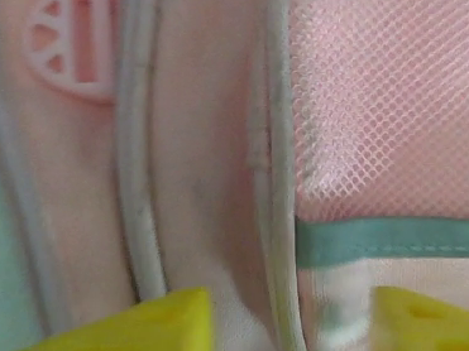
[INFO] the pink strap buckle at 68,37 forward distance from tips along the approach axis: 2.2 inches.
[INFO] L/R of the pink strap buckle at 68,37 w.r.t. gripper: Left.
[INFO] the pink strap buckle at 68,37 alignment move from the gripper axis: Left 2.2 inches, up 1.5 inches.
